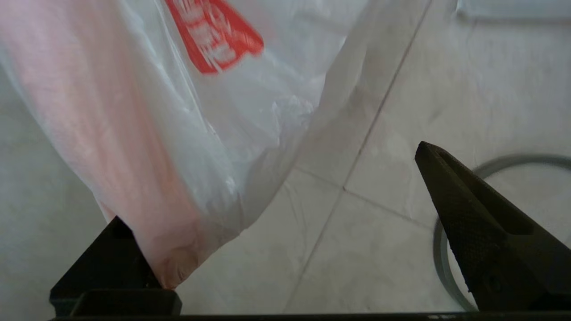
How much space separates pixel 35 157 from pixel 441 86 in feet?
2.12

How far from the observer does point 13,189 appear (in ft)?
1.60

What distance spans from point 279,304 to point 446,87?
0.40 metres

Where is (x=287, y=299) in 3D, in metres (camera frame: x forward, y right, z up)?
(0.435, 0.002, -0.208)

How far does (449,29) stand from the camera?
39.0 cm

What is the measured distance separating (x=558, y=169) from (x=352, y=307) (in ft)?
1.12

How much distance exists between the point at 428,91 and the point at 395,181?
134mm

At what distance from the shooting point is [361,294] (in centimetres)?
42.0

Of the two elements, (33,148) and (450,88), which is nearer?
(450,88)

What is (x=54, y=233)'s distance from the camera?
1.583ft

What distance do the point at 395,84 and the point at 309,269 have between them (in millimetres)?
295

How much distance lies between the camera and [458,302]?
1.315 ft

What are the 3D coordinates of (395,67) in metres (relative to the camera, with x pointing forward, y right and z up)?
(0.400, 0.152, 0.132)

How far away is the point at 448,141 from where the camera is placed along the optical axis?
1.306 ft

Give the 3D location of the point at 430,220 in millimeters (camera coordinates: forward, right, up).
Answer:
(404, 204, -82)

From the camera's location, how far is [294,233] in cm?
42.8

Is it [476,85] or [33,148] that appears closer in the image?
[476,85]

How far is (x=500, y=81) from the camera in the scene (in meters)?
0.39

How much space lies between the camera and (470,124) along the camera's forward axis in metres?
0.39

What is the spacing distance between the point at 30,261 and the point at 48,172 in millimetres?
160
